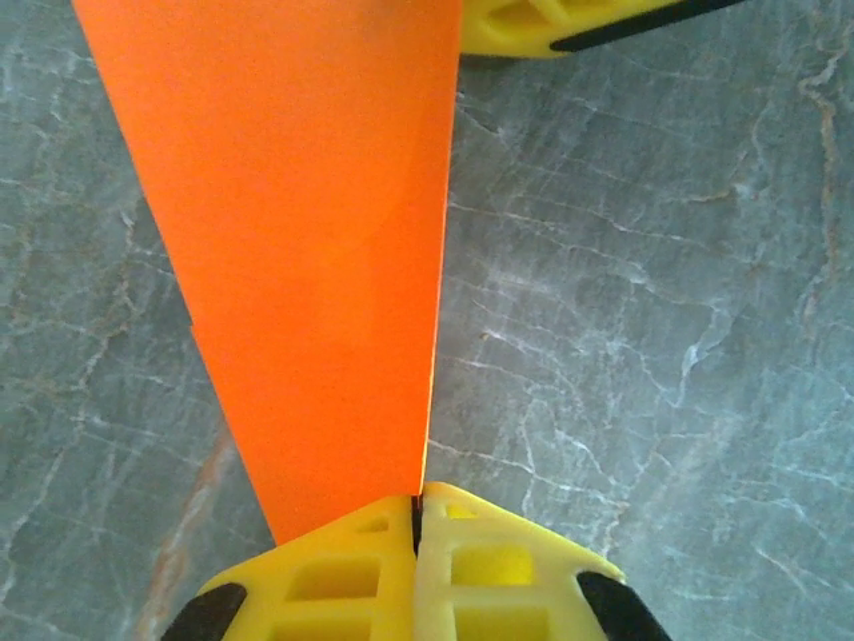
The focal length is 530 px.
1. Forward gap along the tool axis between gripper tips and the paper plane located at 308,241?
1.7 in
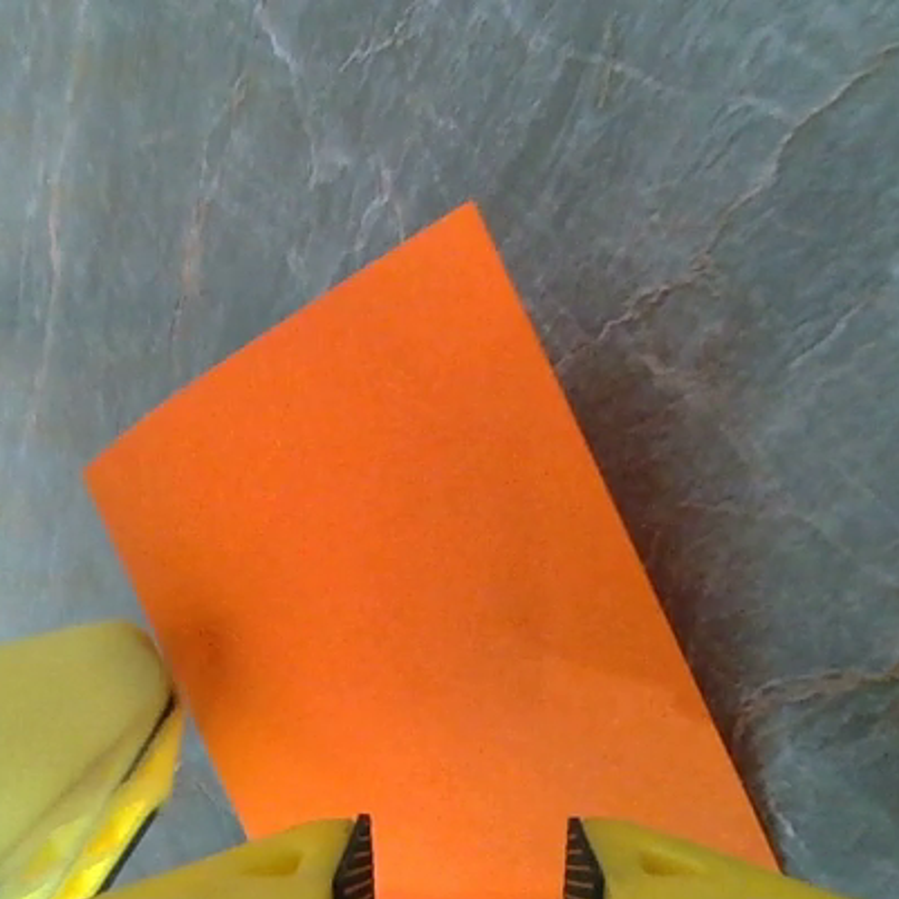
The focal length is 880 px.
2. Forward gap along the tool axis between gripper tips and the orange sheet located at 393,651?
1.6 in
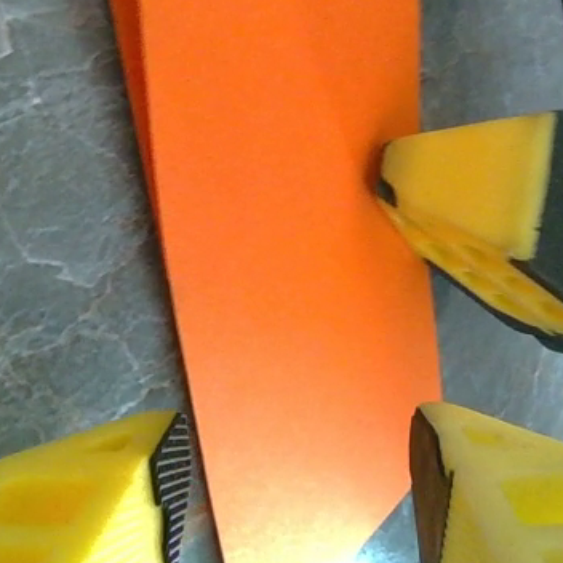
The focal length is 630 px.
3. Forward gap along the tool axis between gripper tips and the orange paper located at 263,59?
2.1 in
